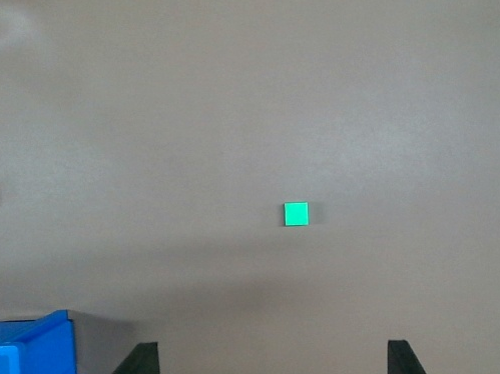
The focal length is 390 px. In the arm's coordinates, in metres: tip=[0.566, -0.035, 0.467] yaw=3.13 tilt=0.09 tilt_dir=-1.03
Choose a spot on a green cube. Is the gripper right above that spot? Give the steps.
Green cube: at (296, 211)
Where the gripper would land: (304, 232)
Offset right in the picture ≈ -0.012 m
Offset up in the picture ≈ 0.036 m
Picture right, in the arm's axes = (cos(yaw), sin(yaw)) = (cos(3.13), sin(3.13)) = (-1.000, 0.012)
Picture up, in the arm's axes = (-sin(yaw), cos(yaw)) = (-0.012, -1.000)
Move = offset right × picture right + offset up × picture up = -0.012 × (-1.000, 0.012) + 0.036 × (-0.012, -1.000) = (0.012, -0.036) m
New position = tip + move = (0.566, -0.035) + (0.012, -0.036) = (0.578, -0.071) m
Length of the move = √(0.012² + (-0.036)²) = 0.038 m
Lined up (within 0.02 m)? 0.038 ≥ 0.02, so no
